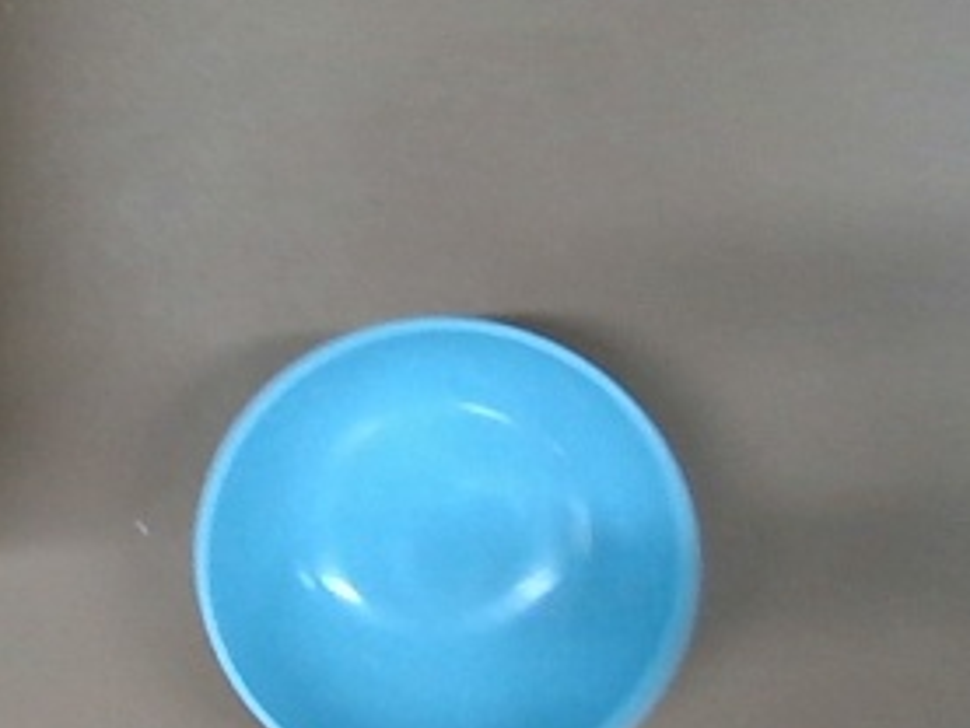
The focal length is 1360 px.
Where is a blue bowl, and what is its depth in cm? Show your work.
Position in the image: (449, 544)
Opposite edges: (221, 448), (675, 675)
Apparent size = sqrt((675 - 221)**2 + (675 - 448)**2) = 508 px
Real size ~ 13.9 cm
Distance from the camera = focal length * real size / apparent size = 1360 * 13.9 / 508 = 37.2 cm
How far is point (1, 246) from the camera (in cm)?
41.1
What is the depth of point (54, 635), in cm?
42.8
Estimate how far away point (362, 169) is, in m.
0.400
